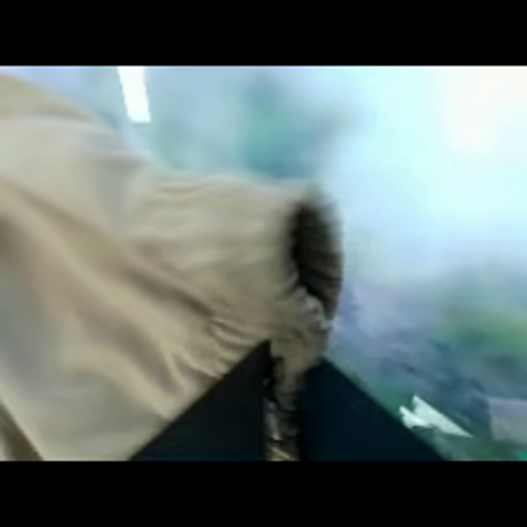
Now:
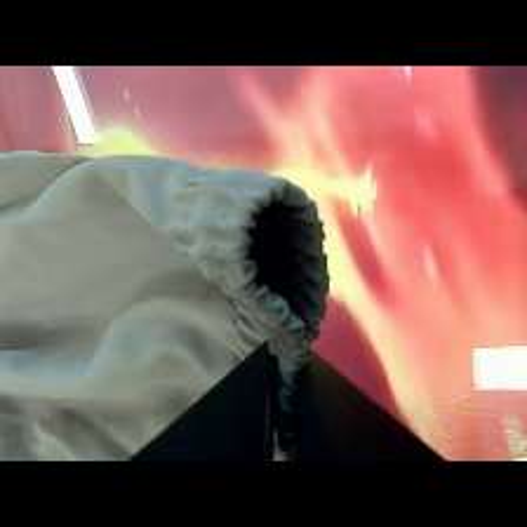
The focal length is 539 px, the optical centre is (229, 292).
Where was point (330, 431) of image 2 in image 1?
on the gripper
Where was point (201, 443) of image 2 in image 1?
on the gripper
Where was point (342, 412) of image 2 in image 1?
on the gripper
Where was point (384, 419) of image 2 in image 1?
on the gripper
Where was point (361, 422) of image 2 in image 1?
on the gripper
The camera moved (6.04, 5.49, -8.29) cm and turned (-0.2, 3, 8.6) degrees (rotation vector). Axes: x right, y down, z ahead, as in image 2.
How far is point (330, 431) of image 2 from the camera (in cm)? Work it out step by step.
Match in image 1: it moves with the camera, so can't triangulate
Estimated depth ≈ 11.1 cm
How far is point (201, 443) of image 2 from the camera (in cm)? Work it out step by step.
Match in image 1: it moves with the camera, so can't triangulate
Estimated depth ≈ 10.4 cm
